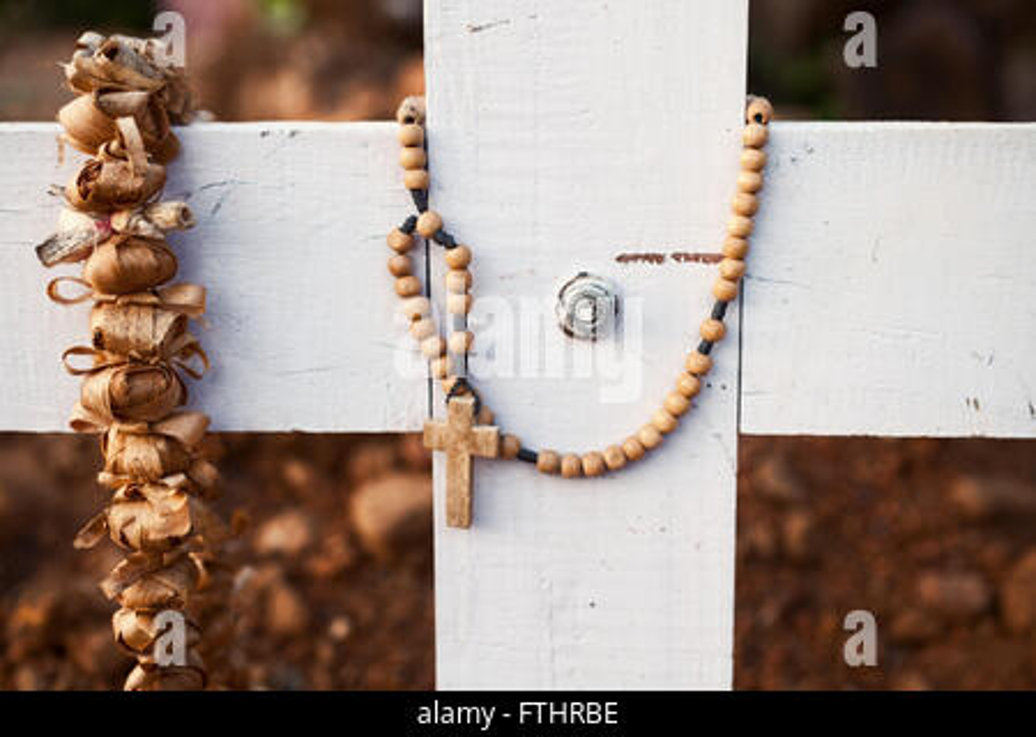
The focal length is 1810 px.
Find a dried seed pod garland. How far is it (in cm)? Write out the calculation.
Position in the image: (139, 346)
Endpoints: (111, 38), (166, 687)
Span in the image = √((166 - 111)² + (687 - 38)²) = 651 px
Physical span ≈ 20.0 cm
Distance = focal length · physical span / span in the image = 1810 · 20.0 / 651 = 55.6 cm
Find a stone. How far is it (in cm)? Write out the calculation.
Position in the image: (392, 512)
Endpoints: (357, 535), (429, 482)
Span in the image = √((429 - 357)² + (535 - 482)²) = 89 px
Physical span ≈ 4.4 cm
Distance = focal length · physical span / span in the image = 1810 · 4.4 / 89 = 89.5 cm
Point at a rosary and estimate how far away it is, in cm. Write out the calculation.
Position in the image: (452, 351)
Endpoints: (438, 378), (756, 208)
Span in the image = √((756 - 438)² + (378 - 208)²) = 361 px
Physical span ≈ 11.3 cm
Distance = focal length · physical span / span in the image = 1810 · 11.3 / 361 = 56.7 cm
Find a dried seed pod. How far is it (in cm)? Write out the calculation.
Position in the image: (132, 392)
Endpoints: (81, 394), (185, 390)
Span in the image = √((185 - 81)² + (394 - 390)²) = 104 px
Physical span ≈ 3.2 cm
Distance = focal length · physical span / span in the image = 1810 · 3.2 / 104 = 55.7 cm
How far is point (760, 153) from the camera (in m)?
0.545
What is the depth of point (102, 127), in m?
0.547
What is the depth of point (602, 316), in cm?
55.2
